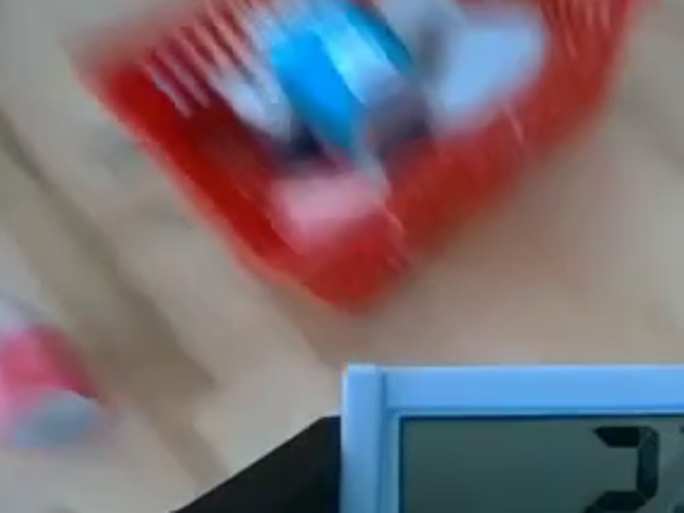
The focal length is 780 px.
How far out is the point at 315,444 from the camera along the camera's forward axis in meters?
0.095

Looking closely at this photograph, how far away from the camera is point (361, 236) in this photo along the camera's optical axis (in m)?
0.231

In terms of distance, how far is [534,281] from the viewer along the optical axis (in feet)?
0.814

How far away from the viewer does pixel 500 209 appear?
26.5cm

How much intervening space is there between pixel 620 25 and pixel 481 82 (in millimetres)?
49

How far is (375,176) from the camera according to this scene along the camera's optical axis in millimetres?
242

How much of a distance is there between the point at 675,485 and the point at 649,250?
169 mm

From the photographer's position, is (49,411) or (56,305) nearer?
(49,411)

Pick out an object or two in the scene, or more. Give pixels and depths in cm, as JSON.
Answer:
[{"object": "small digital clock", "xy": [579, 502], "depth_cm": 8.9}]

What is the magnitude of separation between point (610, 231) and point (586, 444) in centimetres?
17.2

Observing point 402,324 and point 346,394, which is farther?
point 402,324

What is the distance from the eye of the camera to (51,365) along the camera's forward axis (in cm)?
25.7

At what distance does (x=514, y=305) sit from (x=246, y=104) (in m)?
0.112

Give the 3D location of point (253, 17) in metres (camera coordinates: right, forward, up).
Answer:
(-0.028, 0.285, 0.081)

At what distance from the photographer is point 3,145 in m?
0.346

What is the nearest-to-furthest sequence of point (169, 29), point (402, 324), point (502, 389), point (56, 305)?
point (502, 389), point (402, 324), point (169, 29), point (56, 305)

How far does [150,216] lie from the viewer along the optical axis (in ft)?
1.006

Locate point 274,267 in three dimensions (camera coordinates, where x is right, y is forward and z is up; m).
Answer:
(-0.017, 0.222, -0.003)
